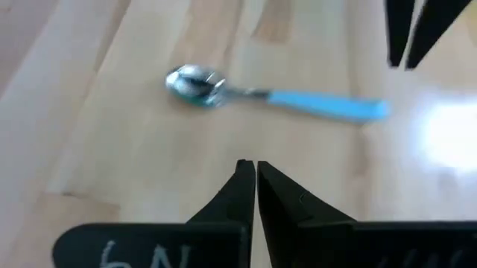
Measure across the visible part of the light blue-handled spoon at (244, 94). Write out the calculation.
Physical span ≈ 15.4 cm
Edge pixels: (165, 79), (377, 119)
Apparent span = √((377 − 165)² + (119 − 79)²) = 216 px
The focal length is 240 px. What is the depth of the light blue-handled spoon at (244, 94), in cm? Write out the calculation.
Depth = focal length × physical span ÷ apparent span = 240 × 15.4 ÷ 216 = 17.1 cm
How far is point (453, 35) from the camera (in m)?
0.226
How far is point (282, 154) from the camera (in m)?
0.156
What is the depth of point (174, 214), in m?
0.133
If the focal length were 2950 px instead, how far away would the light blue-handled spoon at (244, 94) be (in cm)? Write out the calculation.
Depth = focal length × physical span ÷ apparent span = 2950 × 15.4 ÷ 216 = 210.3 cm
